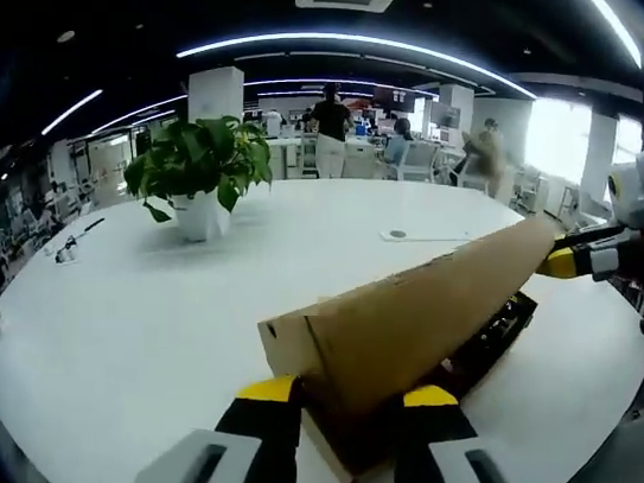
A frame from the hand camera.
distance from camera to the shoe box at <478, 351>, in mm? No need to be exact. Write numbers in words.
One hundred seventy-three millimetres.
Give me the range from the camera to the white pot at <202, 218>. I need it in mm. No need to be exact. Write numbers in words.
Five hundred forty millimetres.
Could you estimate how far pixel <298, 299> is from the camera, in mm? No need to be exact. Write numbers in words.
Three hundred eighty-four millimetres.
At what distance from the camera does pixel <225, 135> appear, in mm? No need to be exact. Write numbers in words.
Four hundred fifty-nine millimetres.
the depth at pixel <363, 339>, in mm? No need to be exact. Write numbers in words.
Eighty-six millimetres.
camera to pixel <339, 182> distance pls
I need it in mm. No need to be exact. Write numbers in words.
One thousand forty-nine millimetres.
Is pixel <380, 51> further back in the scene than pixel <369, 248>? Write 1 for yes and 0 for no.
1
